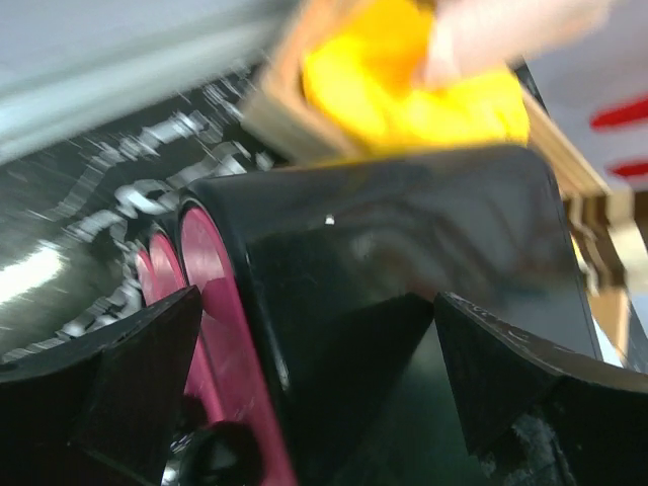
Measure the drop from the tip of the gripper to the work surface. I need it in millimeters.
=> 160
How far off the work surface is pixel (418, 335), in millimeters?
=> 183
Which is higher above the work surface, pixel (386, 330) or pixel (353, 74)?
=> pixel (386, 330)
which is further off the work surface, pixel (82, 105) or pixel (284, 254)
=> pixel (284, 254)
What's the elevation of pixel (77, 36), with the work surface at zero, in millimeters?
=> 0
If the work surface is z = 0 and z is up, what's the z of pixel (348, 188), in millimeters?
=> 181
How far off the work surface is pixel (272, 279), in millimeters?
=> 183
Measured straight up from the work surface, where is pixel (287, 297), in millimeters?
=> 183
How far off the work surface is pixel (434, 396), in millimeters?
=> 182
